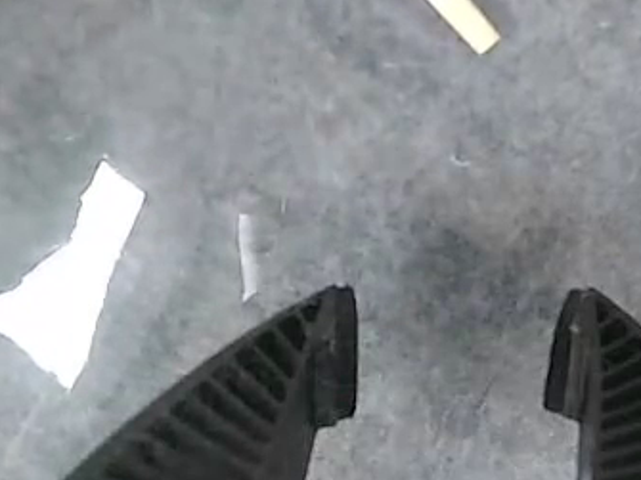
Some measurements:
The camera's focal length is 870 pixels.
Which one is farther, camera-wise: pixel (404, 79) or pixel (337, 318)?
pixel (404, 79)
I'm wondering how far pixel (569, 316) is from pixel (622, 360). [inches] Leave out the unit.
0.4
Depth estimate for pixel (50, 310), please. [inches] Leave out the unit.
6.1
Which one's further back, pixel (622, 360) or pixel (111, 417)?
pixel (111, 417)
